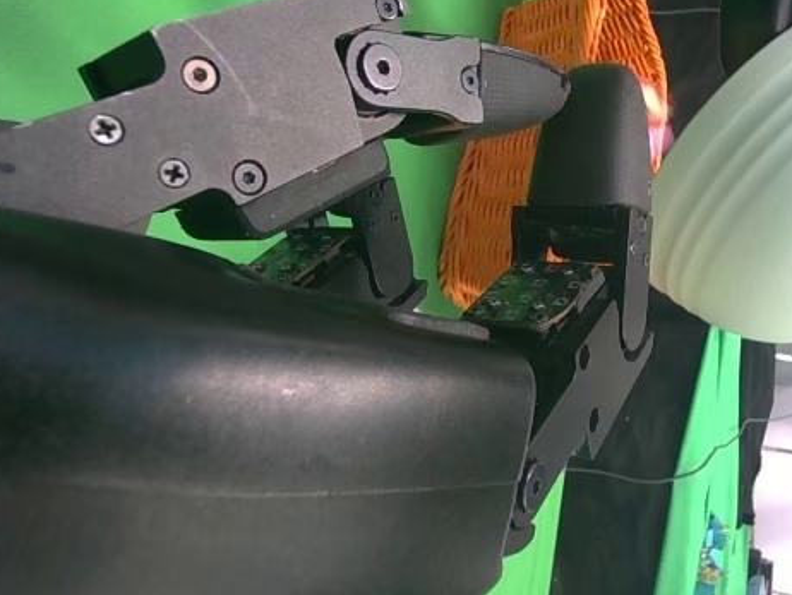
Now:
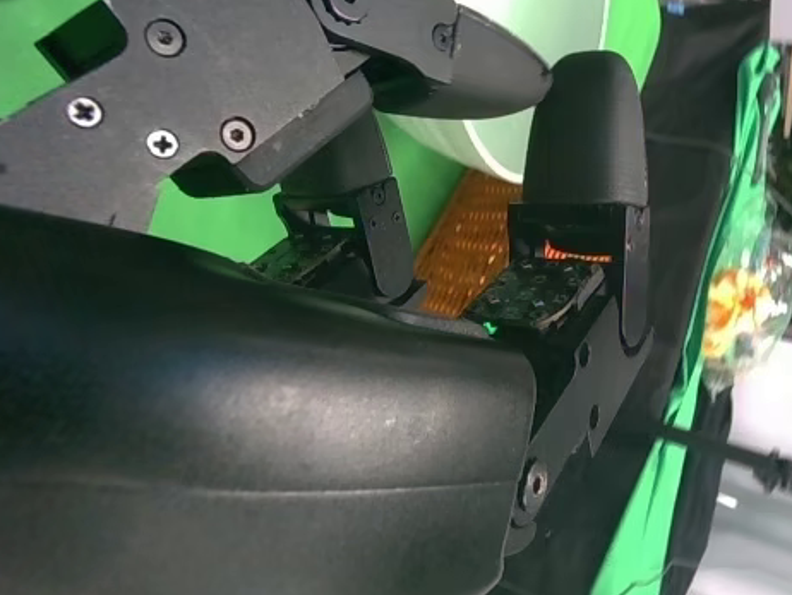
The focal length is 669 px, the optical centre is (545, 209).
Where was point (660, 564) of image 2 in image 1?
[736, 425]
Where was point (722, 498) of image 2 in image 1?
[781, 355]
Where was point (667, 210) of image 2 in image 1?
[682, 85]
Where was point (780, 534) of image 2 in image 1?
out of view
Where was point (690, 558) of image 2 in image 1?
[760, 414]
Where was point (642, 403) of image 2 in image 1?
hidden
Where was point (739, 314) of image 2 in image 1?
hidden
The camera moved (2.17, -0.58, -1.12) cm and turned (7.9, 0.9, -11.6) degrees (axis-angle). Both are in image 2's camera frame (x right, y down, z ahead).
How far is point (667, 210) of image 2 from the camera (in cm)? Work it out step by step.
In image 1: (682, 85)
Lens distortion: small
Without the rotation = (682, 85) rotated by (-7.9, -0.9, 11.6) degrees = (682, 207)
Disparity in x = 682 - 667 = 15 px
Pixels from centre = 682 - 545 = 137 px
Depth = (focal length * move right - pixels from centre * move ahead) / disparity = (669 * 2.17 - 137 * (-1.12)) / 15 = (1451.73 - (-153.44)) / 15 = 1605.17 / 15 = 107.0 cm
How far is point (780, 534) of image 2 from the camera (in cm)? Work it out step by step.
In image 1: out of view, so can't triangulate
Estimated depth ≈ 155.2 cm
